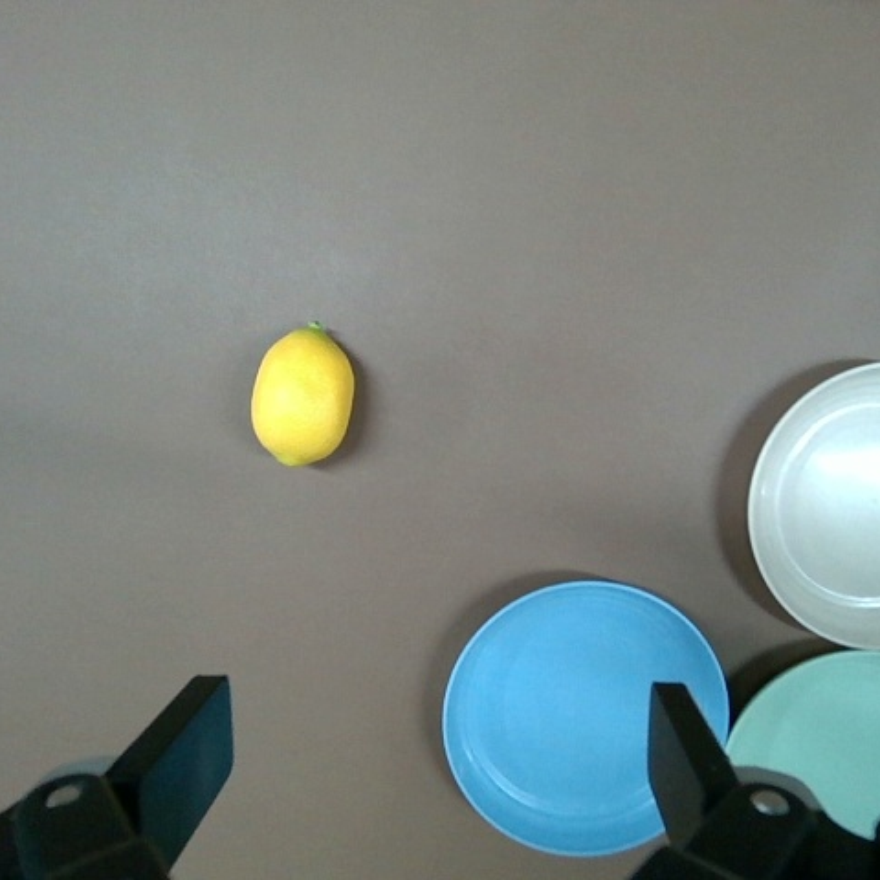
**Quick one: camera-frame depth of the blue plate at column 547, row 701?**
Somewhere near 51 cm.

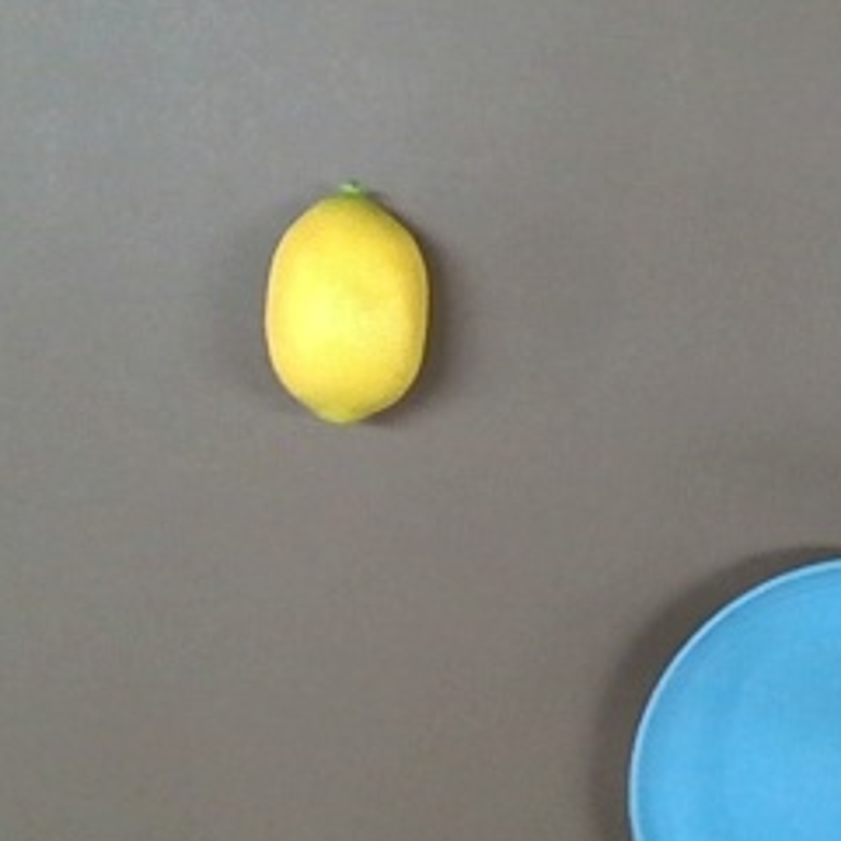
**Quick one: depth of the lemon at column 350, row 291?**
Somewhere near 51 cm.

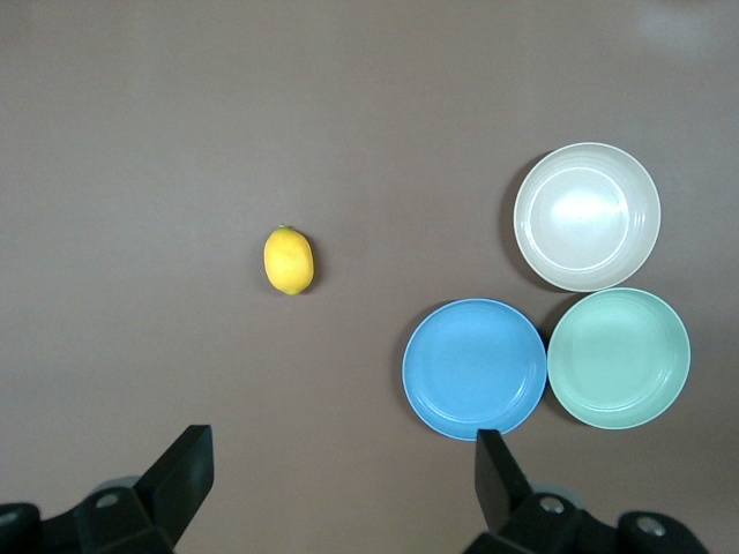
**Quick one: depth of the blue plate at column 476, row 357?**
Somewhere near 63 cm.

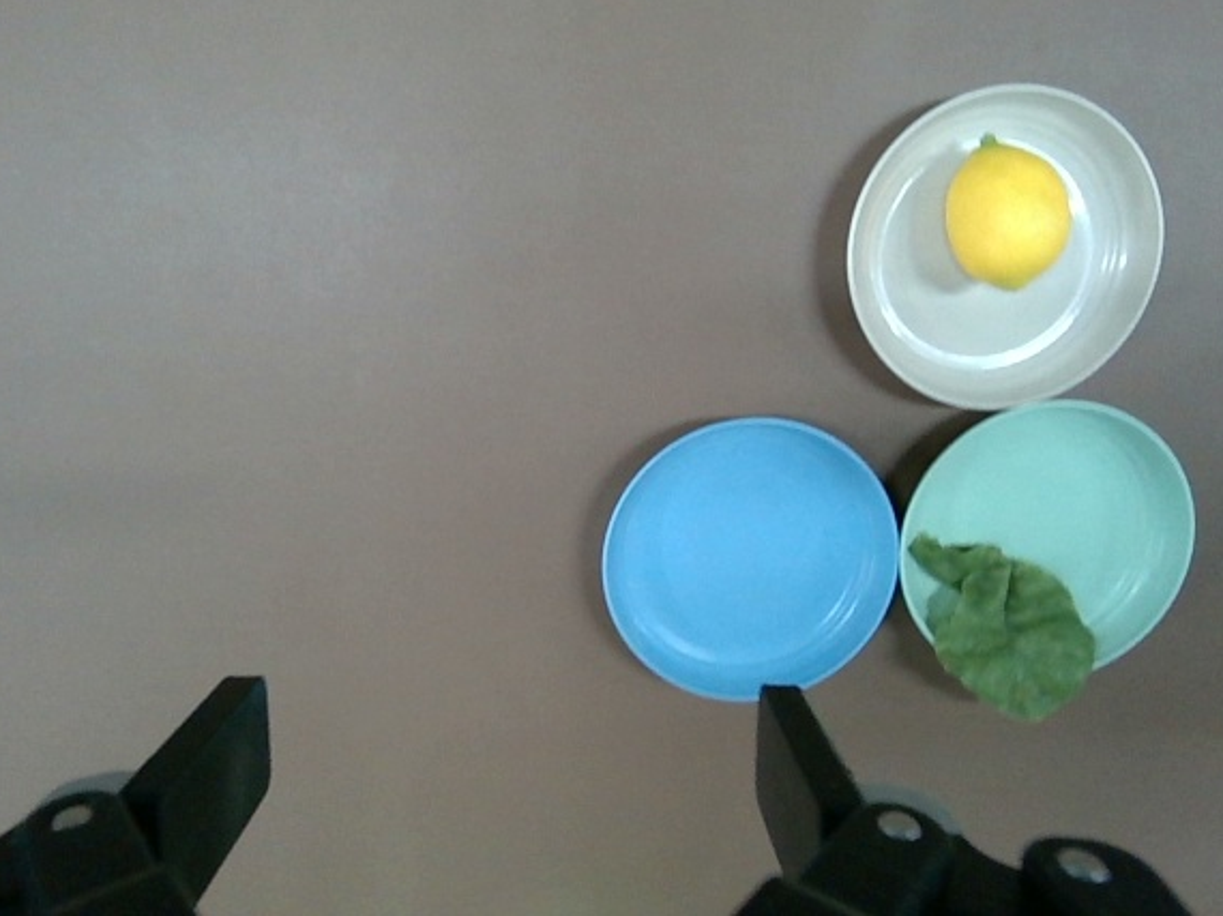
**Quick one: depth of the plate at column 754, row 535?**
Somewhere near 57 cm.

